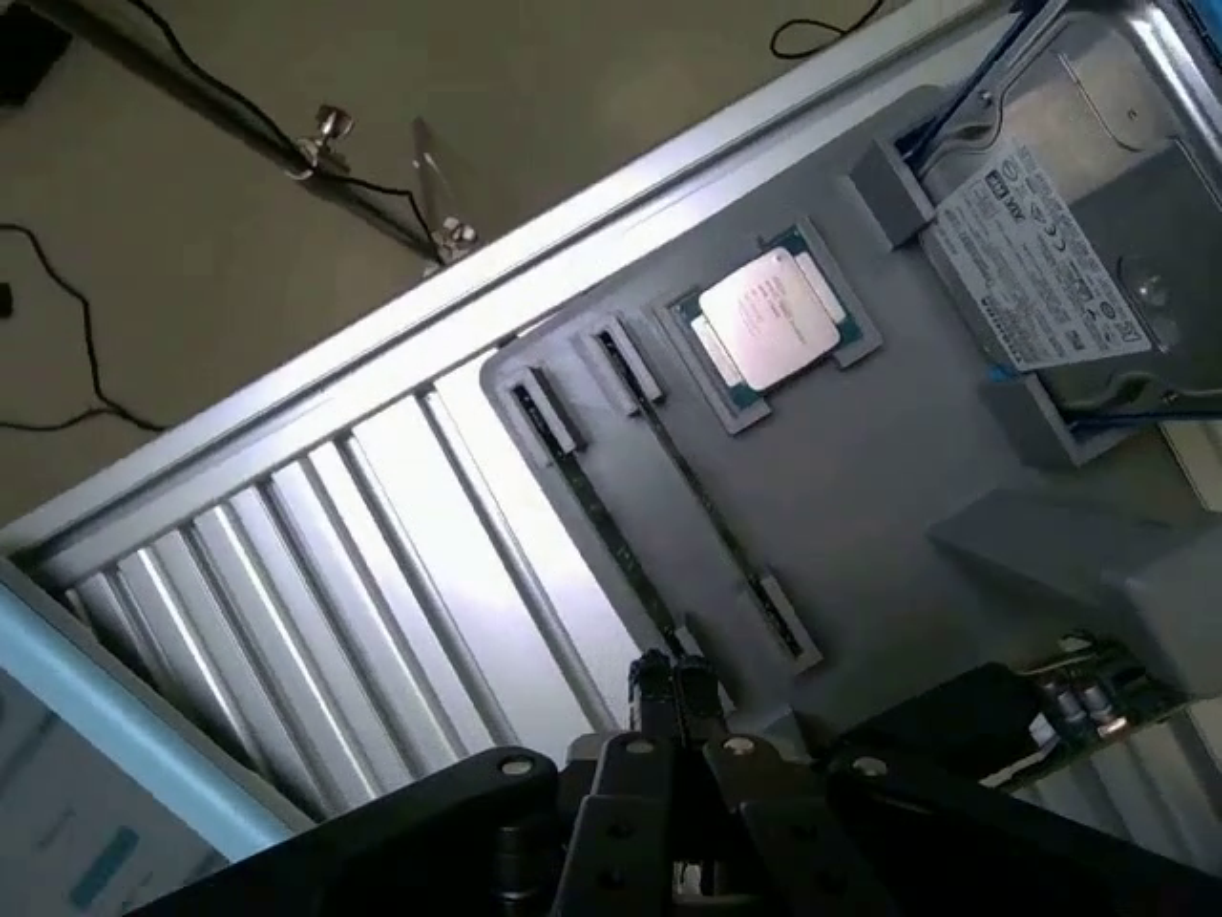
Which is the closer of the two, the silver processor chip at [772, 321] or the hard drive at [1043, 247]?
the hard drive
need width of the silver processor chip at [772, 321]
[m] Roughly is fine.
About 0.04 m.
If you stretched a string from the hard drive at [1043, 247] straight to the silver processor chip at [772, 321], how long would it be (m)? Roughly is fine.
Approximately 0.09 m.
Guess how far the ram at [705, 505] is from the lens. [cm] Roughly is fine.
Roughly 28 cm.
